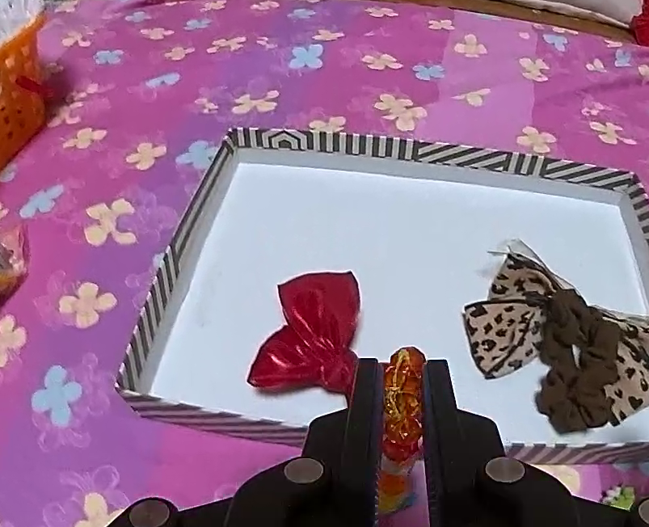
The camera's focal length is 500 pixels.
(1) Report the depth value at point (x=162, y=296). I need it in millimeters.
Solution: I'd estimate 291 millimeters.
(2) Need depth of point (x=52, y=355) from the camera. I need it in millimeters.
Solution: Maybe 294 millimeters.
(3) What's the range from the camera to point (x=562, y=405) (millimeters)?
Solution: About 241 millimeters from the camera.
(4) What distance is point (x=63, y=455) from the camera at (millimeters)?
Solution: It's 251 millimeters away.
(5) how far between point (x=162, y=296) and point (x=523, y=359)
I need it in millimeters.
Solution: Approximately 219 millimeters.
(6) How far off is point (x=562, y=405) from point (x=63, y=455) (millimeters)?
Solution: The distance is about 287 millimeters.
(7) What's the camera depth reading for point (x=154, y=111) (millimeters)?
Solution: Estimated at 471 millimeters.
